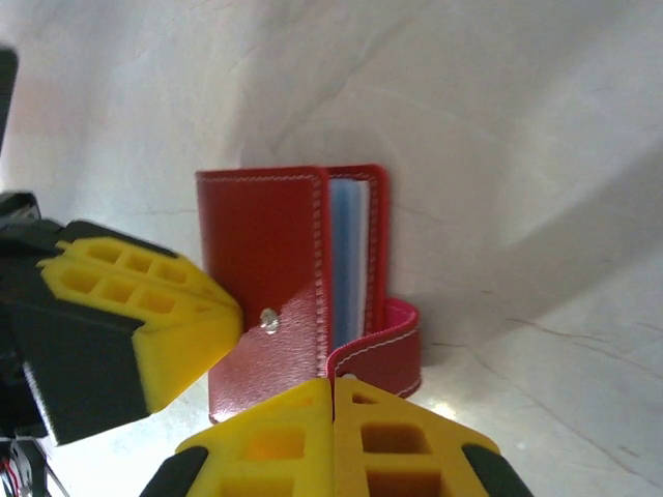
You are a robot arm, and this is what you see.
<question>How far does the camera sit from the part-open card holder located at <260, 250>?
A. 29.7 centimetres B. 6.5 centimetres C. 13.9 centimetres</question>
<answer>C. 13.9 centimetres</answer>
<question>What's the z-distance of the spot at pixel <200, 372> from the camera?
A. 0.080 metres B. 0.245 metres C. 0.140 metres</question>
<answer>C. 0.140 metres</answer>
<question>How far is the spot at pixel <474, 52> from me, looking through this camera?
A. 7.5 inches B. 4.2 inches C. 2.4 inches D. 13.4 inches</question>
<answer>B. 4.2 inches</answer>
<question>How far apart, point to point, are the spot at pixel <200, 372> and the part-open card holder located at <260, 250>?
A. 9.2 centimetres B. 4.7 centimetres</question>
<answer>B. 4.7 centimetres</answer>
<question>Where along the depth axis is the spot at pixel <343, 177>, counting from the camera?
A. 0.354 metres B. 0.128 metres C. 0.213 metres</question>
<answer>B. 0.128 metres</answer>
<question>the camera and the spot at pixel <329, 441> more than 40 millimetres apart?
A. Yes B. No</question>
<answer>A. Yes</answer>
